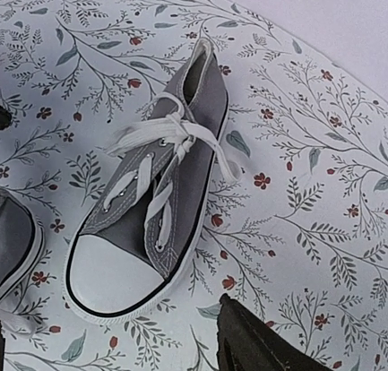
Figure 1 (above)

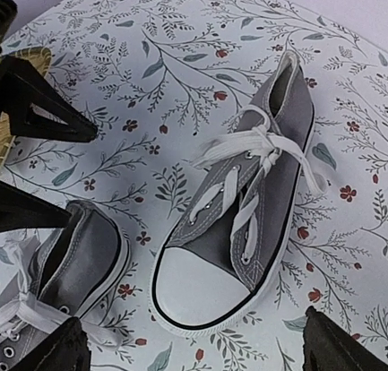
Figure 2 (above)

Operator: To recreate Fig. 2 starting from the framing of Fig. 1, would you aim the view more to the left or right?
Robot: left
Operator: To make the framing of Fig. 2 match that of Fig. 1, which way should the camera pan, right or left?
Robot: right
